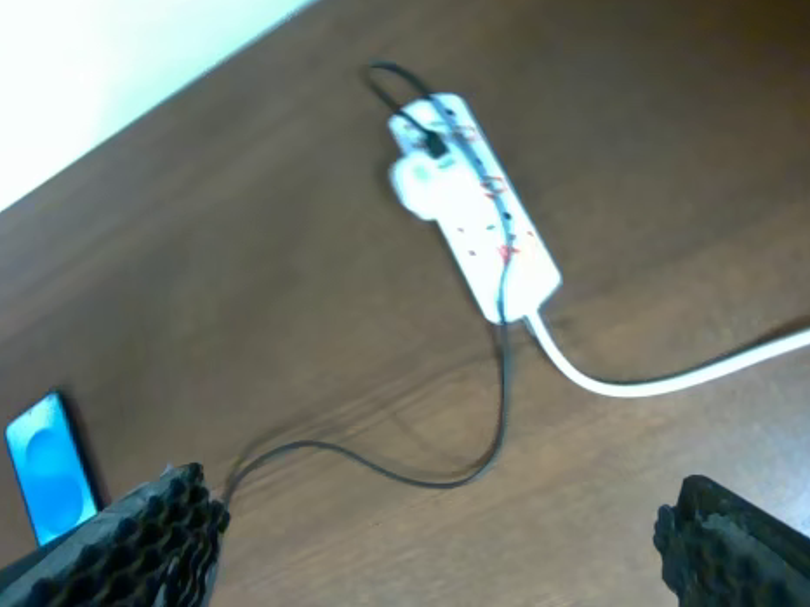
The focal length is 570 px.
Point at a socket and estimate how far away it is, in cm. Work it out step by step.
Position in the image: (442, 190)
Opposite edges: (439, 226), (512, 185)
Size in pixels = √((512 - 439)² + (226 - 185)²) = 84 px
Physical size ≈ 6.9 cm
Distance from the camera = focal length · physical size / size in pixels = 570 · 6.9 / 84 = 46.8 cm
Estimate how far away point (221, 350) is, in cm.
53.0
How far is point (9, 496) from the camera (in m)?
0.56
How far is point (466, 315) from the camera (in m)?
0.48
